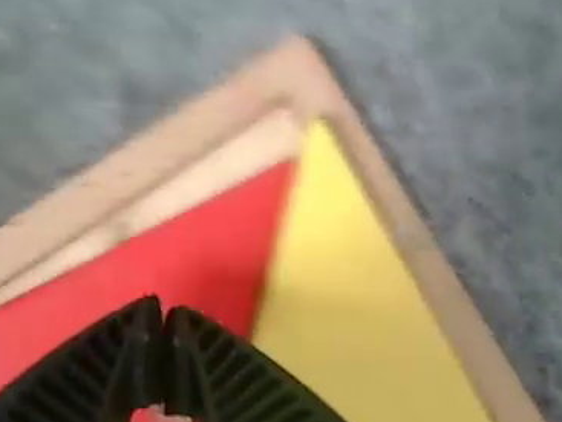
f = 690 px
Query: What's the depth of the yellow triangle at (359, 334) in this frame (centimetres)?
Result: About 15.5 centimetres.
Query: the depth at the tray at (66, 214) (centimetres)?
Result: About 14.1 centimetres.
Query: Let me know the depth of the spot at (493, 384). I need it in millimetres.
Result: About 162 millimetres.
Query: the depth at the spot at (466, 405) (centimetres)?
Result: About 16.1 centimetres.
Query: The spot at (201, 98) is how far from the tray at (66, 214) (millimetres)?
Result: About 37 millimetres.
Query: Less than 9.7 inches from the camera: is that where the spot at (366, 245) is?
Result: Yes.
